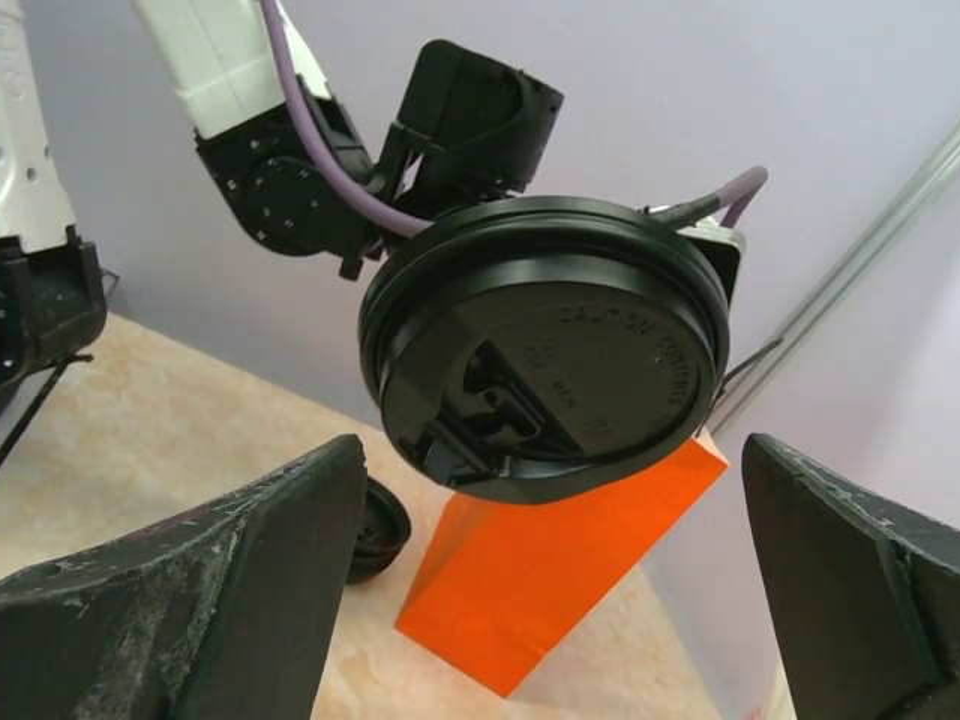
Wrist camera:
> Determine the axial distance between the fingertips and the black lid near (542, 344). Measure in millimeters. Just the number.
11
